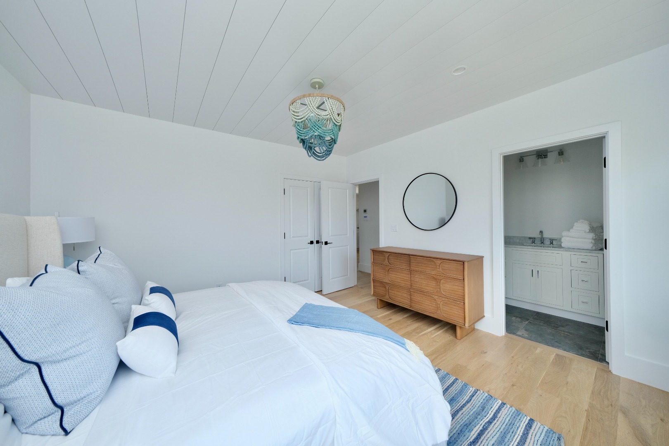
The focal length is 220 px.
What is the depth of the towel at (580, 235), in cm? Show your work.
Opposite edges: (561, 234), (603, 236)
Actual span: about 54.5 cm
Apparent span = sqrt((603 - 561)^2 + (236 - 234)^2) = 42 px
Distance from the camera = focal length * actual span / apparent span = 220 * 54.5 / 42 = 285.5 cm
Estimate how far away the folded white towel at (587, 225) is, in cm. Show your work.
Opposite edges: (573, 224), (602, 227)
Actual span: about 37.9 cm
Apparent span = sqrt((602 - 573)^2 + (227 - 224)^2) = 29 px
Distance from the camera = focal length * actual span / apparent span = 220 * 37.9 / 29 = 287.5 cm
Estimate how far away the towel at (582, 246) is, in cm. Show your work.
Opposite edges: (562, 246), (603, 245)
Actual span: about 53.7 cm
Apparent span = sqrt((603 - 562)^2 + (246 - 245)^2) = 41 px
Distance from the camera = focal length * actual span / apparent span = 220 * 53.7 / 41 = 288.1 cm
